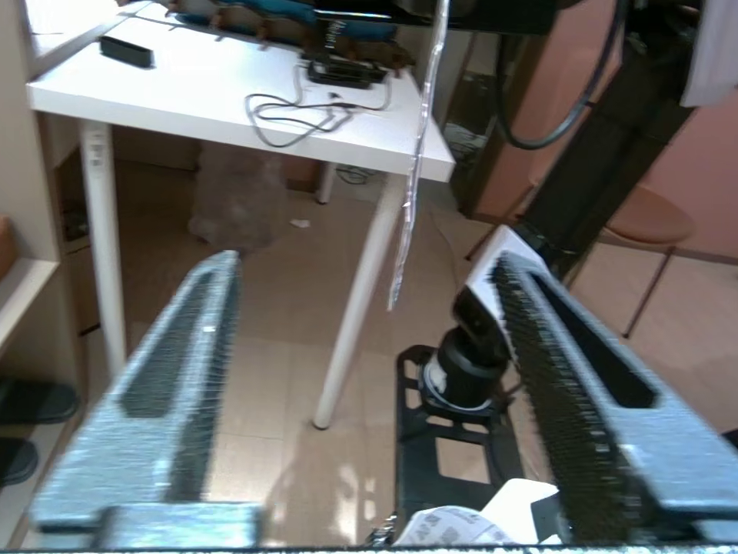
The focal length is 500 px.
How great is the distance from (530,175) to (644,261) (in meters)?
0.702

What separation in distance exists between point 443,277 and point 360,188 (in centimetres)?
57.2

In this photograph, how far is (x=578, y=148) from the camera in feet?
1.573

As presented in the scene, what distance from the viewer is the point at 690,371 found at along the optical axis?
1732mm

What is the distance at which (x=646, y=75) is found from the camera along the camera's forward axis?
1.412ft

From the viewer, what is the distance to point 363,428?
47.25 inches

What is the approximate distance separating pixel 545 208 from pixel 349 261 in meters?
1.214

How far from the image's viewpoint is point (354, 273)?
1651 millimetres

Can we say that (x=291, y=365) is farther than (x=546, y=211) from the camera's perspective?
Yes

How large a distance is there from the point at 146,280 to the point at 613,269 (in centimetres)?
181.2

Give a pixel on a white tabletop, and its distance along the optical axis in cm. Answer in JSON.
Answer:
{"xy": [231, 100], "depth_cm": 72.3}

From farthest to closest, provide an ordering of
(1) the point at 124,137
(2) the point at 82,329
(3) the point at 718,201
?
1. (3) the point at 718,201
2. (1) the point at 124,137
3. (2) the point at 82,329

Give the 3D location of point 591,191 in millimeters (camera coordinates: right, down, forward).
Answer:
(204, -79, 481)

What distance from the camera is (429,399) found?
2.002ft

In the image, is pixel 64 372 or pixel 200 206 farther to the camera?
pixel 200 206

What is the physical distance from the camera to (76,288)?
1.102 meters

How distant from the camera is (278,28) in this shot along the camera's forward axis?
96.3cm

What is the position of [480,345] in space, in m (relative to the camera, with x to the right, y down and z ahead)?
(0.121, 0.075, 0.560)
